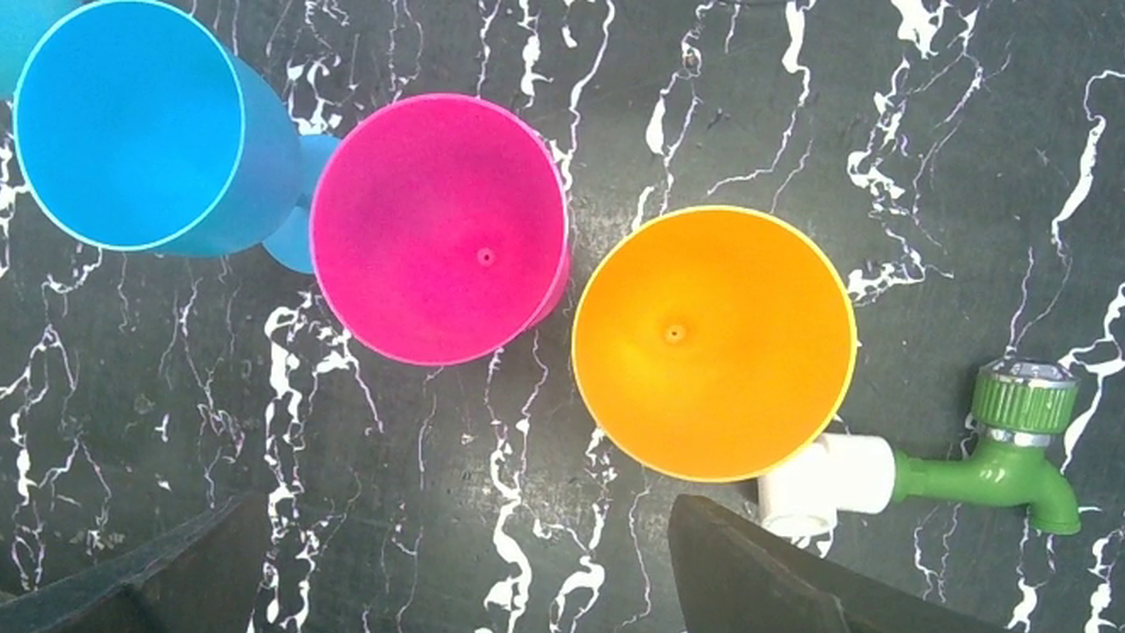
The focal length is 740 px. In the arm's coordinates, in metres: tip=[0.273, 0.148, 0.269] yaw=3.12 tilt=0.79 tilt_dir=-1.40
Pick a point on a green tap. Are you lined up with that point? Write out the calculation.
Green tap: at (1007, 476)
Spot straight below the gripper: (546, 400)
Offset right in the picture ≈ 0.218 m
Offset up in the picture ≈ -0.031 m
Picture right, in the arm's axes = (cos(yaw), sin(yaw)) = (cos(3.12), sin(3.12)) = (-1.000, 0.022)
Picture up, in the arm's axes = (-sin(yaw), cos(yaw)) = (-0.022, -1.000)
Move = offset right × picture right + offset up × picture up = 0.218 × (-1.000, 0.022) + (-0.031) × (-0.022, -1.000) = (-0.217, 0.036) m
Target = tip + move = (0.273, 0.148) + (-0.217, 0.036) = (0.056, 0.184) m
Distance to move = √((-0.217)² + 0.036²) = 0.220 m
Lined up (within 0.02 m)? 0.220 ≥ 0.02, so no
